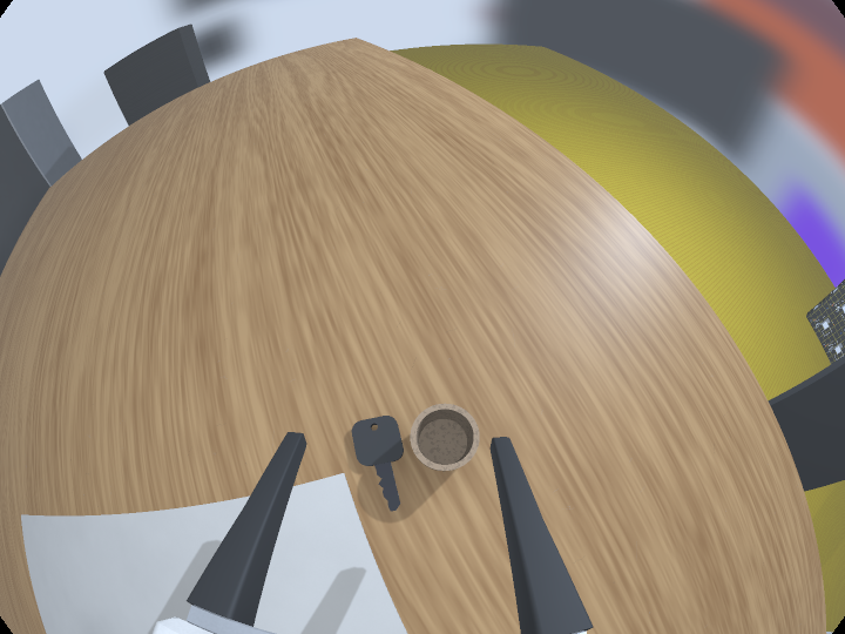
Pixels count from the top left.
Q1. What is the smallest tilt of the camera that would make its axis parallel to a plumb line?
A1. 30°

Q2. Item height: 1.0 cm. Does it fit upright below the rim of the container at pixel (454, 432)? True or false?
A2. true

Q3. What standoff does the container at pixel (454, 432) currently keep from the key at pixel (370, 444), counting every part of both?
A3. 0.6 cm

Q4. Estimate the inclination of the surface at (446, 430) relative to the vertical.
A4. 90°

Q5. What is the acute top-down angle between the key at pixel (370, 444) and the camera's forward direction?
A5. 13°

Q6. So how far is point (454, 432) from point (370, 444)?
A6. 4.5 cm

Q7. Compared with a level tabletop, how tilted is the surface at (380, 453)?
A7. 0°

